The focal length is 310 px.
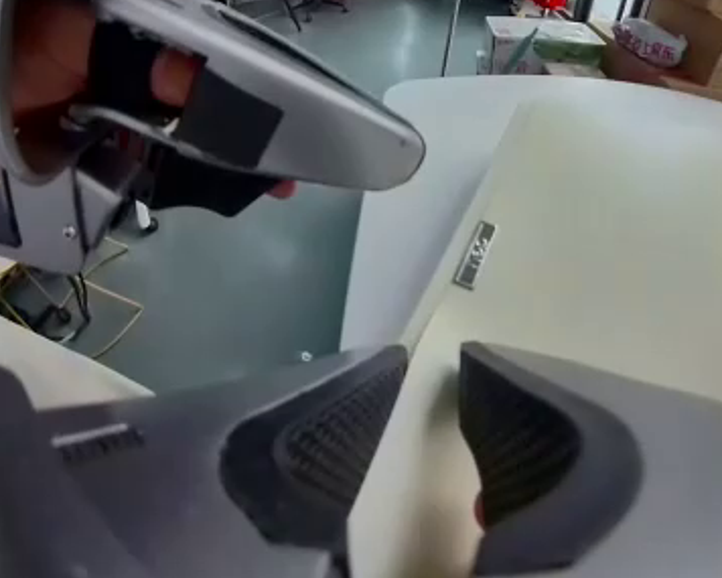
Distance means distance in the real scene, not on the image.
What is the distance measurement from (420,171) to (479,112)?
11.4 centimetres

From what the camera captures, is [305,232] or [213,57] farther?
[305,232]

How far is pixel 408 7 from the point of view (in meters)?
2.240

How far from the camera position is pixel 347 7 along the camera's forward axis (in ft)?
8.060

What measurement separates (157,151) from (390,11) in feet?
11.236

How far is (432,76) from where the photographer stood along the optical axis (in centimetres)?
155.3

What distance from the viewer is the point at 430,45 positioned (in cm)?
175.9

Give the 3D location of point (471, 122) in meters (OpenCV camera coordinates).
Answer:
(0.109, -0.165, 0.261)

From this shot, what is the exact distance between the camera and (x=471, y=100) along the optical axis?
0.911 feet

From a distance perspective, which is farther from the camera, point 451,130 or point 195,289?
point 195,289

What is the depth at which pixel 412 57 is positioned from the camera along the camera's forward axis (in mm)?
1704

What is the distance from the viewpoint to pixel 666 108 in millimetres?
223

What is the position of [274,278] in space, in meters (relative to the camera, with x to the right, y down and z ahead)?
(-0.325, -0.031, 1.187)

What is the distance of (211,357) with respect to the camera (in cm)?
112.0

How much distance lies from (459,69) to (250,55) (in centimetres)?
209.7

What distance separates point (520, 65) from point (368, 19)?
2.553 meters

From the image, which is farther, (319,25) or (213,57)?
(319,25)
